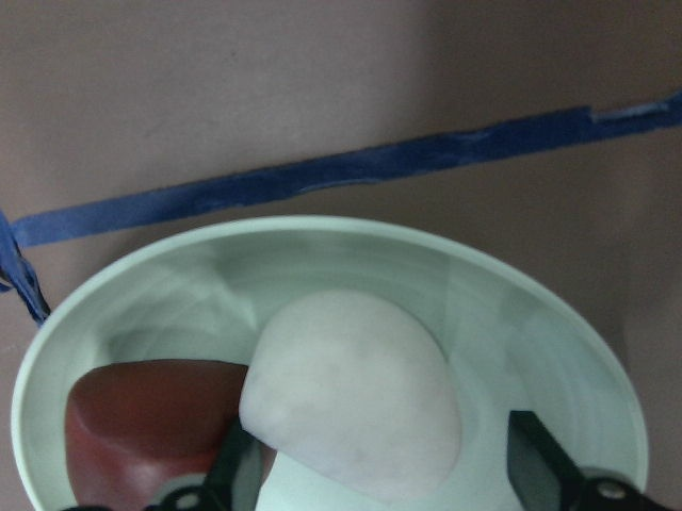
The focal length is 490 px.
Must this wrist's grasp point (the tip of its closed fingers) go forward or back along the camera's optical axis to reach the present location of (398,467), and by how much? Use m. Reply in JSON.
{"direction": "back", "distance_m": 0.033}

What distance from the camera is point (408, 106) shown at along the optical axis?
0.424ft

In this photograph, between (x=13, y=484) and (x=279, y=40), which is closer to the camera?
(x=279, y=40)

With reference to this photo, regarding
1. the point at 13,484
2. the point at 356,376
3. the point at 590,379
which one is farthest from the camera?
the point at 13,484

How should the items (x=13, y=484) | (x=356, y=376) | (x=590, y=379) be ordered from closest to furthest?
1. (x=356, y=376)
2. (x=590, y=379)
3. (x=13, y=484)

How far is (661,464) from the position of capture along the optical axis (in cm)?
18.1

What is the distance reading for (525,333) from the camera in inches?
5.58

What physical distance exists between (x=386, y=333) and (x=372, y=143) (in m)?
0.051

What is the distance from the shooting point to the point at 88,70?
0.129 meters

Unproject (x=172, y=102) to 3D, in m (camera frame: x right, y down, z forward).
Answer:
(-0.046, -0.041, 0.132)

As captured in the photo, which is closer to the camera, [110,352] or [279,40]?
[279,40]

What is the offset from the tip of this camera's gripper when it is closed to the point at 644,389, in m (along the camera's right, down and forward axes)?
(0.089, -0.013, 0.006)

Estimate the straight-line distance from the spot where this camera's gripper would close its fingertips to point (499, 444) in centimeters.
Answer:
4.4

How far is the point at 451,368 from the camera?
160 millimetres

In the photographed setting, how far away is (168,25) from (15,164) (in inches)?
2.46

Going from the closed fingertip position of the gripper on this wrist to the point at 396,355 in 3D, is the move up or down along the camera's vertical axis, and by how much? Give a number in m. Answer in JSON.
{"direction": "up", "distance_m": 0.033}

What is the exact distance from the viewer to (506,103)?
12.8 cm

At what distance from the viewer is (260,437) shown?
0.127 m

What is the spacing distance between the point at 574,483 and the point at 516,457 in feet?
0.106

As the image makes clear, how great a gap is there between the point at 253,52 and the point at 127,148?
4.5 cm

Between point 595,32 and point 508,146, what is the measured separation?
33 millimetres

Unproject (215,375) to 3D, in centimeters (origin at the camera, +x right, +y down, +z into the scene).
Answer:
(-4.0, 3.6, 15.3)

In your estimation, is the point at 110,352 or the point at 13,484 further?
the point at 13,484

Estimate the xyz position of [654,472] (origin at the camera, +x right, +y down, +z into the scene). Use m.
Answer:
(0.115, 0.080, 0.183)

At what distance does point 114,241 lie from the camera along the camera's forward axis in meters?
0.151

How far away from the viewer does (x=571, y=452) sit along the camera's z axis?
161 millimetres

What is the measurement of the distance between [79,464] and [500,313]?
0.402ft
